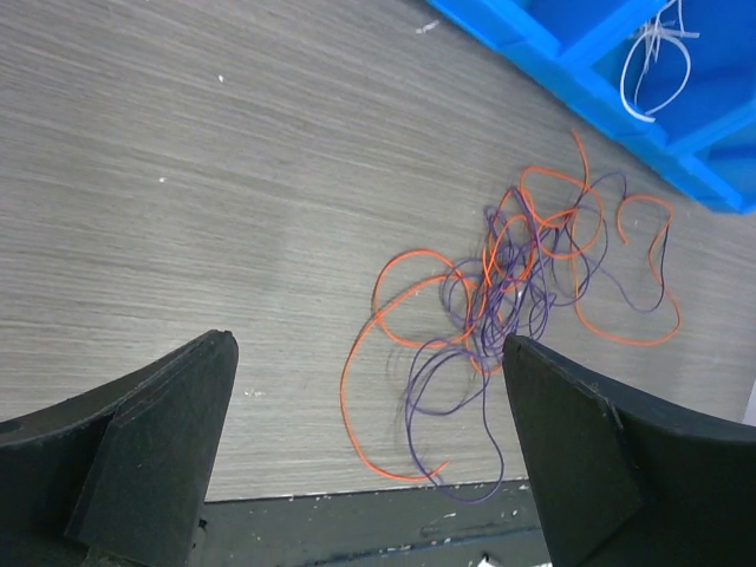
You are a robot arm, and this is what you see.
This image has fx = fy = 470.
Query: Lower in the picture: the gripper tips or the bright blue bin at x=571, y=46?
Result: The gripper tips
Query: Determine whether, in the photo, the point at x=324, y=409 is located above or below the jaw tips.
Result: Below
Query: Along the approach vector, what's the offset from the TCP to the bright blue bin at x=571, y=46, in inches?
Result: 10.0 inches
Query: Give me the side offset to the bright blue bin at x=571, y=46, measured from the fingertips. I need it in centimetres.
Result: Right by 14.1 centimetres
